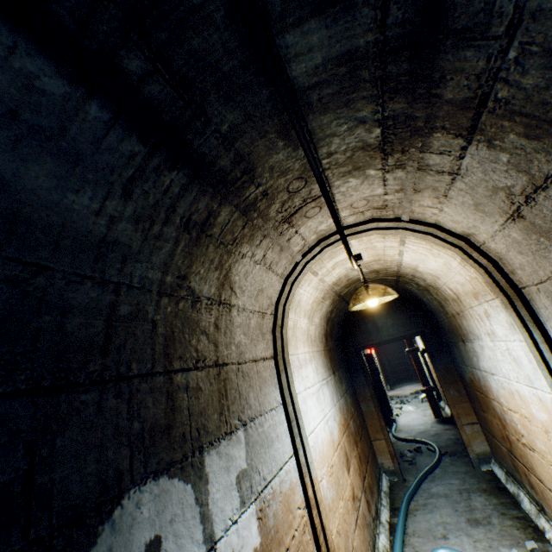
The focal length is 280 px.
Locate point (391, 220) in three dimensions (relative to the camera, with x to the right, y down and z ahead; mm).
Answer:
(851, -411, 2041)

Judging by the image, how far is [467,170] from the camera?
4.19ft

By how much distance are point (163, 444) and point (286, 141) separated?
130 cm

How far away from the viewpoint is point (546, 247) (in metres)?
1.27

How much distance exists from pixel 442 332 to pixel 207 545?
463 cm

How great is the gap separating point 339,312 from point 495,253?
3.20 metres

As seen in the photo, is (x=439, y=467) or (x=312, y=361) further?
(x=439, y=467)

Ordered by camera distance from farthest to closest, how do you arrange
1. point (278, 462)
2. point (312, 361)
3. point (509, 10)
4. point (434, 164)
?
point (312, 361) > point (278, 462) > point (434, 164) > point (509, 10)

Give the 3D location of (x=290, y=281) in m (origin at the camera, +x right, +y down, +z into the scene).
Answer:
(0.12, 0.05, 2.29)

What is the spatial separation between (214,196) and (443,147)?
1.03 metres

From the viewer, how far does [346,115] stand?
3.70ft

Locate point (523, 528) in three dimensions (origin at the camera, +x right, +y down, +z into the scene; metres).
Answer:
(2.62, 2.68, 2.93)

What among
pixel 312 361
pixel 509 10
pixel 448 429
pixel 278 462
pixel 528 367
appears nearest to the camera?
pixel 509 10

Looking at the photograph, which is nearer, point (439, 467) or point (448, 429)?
point (439, 467)

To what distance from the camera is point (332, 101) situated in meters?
1.06

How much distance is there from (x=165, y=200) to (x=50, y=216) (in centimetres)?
37

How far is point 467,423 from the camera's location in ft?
14.5

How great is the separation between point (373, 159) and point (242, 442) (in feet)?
5.30

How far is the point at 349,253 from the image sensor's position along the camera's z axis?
1.76 metres

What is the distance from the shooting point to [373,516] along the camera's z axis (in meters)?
3.32

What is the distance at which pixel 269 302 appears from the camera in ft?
7.02

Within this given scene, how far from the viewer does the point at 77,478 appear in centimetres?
74

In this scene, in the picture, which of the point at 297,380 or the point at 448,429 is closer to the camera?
the point at 297,380
